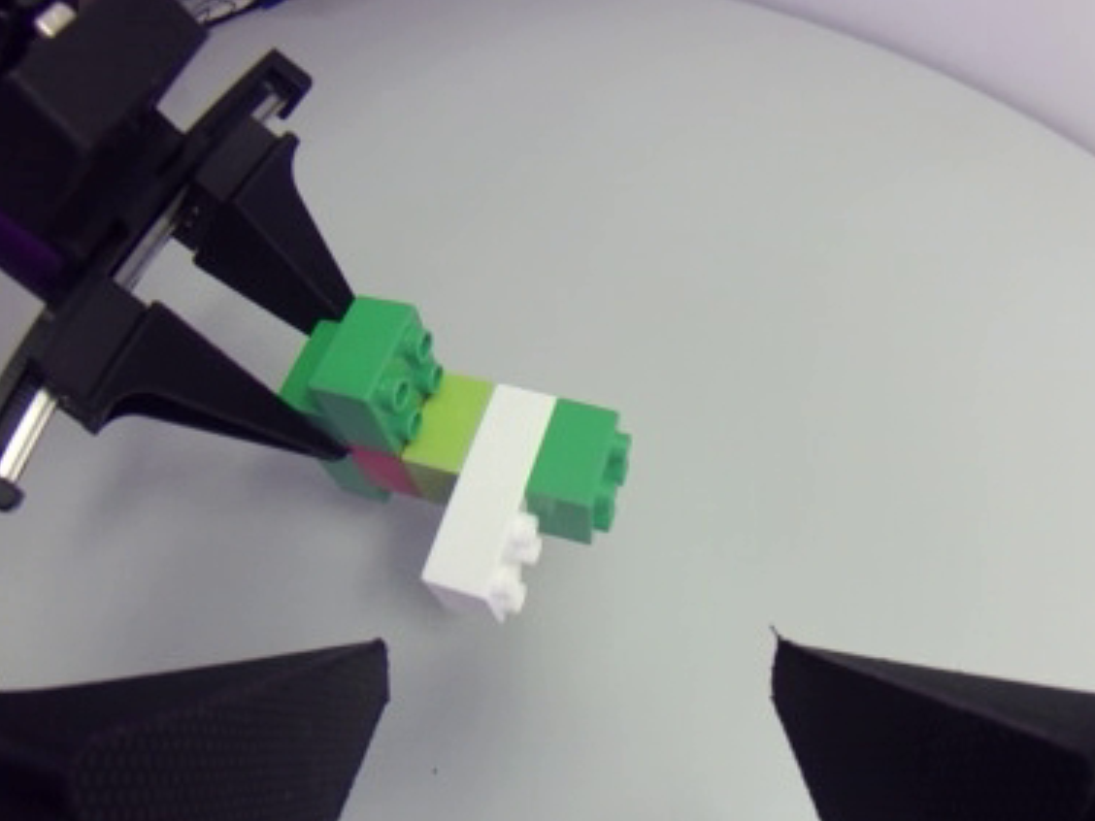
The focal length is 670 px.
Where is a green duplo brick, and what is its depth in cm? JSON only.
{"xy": [578, 473], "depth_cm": 18.2}
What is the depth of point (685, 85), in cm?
45.5
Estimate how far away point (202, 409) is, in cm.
15.1
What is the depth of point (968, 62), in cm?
47.3
